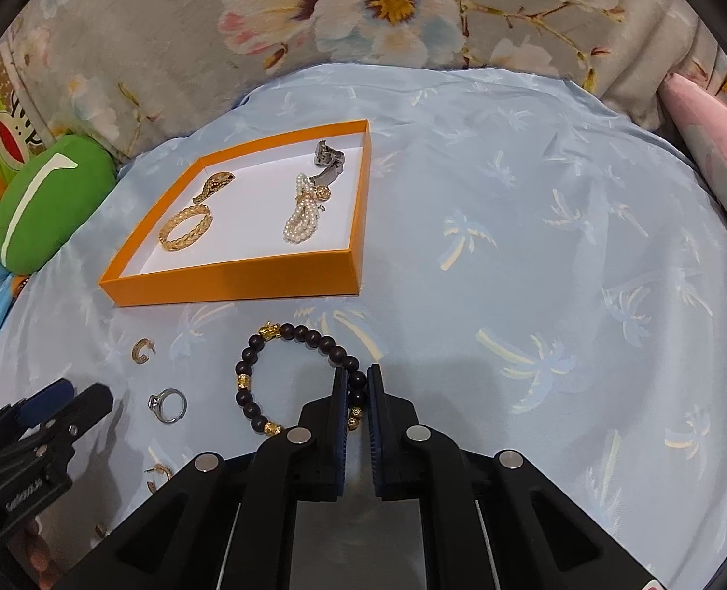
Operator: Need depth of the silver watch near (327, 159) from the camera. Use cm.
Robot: It's roughly 26.4cm from the lens.
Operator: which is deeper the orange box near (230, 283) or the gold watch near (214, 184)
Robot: It would be the gold watch.
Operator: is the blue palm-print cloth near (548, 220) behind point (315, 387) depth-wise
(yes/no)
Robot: Yes.
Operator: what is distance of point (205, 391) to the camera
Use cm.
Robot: The camera is 13.4cm from point (205, 391).
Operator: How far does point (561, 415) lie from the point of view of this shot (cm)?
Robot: The camera is 10.1cm from point (561, 415).
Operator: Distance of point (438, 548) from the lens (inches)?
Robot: Maybe 1.6in.
